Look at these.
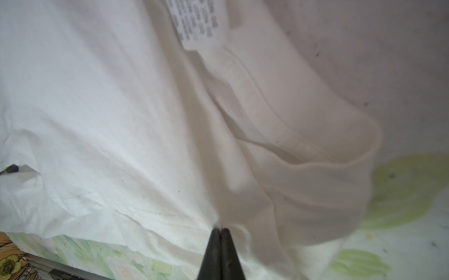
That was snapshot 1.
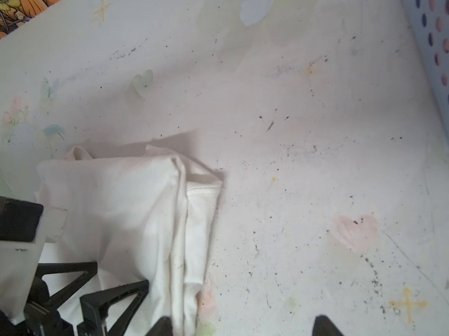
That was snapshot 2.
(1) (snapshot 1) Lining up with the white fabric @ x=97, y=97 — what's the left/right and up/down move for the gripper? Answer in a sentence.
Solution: 67 millimeters left and 72 millimeters up should do it.
